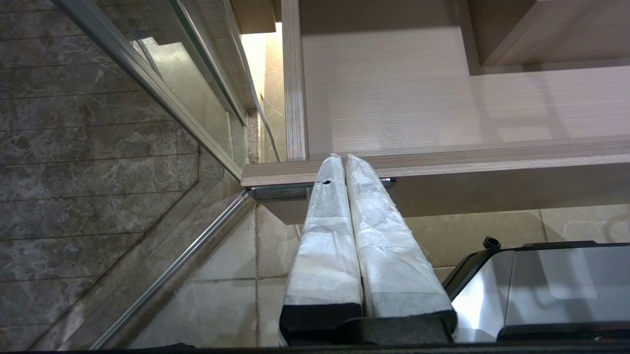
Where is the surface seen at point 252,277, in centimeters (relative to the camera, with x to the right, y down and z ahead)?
(-6.5, 9.6, 32.5)

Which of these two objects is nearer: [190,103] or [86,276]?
[190,103]

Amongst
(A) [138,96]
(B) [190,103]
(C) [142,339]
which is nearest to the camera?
(B) [190,103]

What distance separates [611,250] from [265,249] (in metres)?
0.289

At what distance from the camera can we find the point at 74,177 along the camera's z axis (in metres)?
0.338

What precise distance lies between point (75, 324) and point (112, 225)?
97mm

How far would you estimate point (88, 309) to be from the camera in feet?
1.009

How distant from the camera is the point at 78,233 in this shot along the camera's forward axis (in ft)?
1.066

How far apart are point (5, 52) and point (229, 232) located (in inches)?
13.22

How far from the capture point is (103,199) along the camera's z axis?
1.098 ft

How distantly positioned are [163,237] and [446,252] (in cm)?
29.0

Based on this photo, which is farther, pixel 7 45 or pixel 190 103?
pixel 7 45

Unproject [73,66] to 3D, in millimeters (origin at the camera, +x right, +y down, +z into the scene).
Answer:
(-281, -136, 365)

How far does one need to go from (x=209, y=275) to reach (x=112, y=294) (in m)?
0.095

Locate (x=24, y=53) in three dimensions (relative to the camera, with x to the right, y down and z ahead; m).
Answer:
(-0.337, -0.150, 0.364)

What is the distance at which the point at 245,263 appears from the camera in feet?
1.077

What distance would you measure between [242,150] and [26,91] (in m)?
0.259

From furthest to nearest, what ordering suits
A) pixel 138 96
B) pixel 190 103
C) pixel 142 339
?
pixel 138 96 > pixel 142 339 > pixel 190 103

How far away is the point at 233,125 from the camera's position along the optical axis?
1.048ft

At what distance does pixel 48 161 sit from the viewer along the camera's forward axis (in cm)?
33.9

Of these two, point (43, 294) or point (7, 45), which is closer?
point (43, 294)

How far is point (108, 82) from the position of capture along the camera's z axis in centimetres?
36.4

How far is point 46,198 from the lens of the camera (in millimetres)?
331
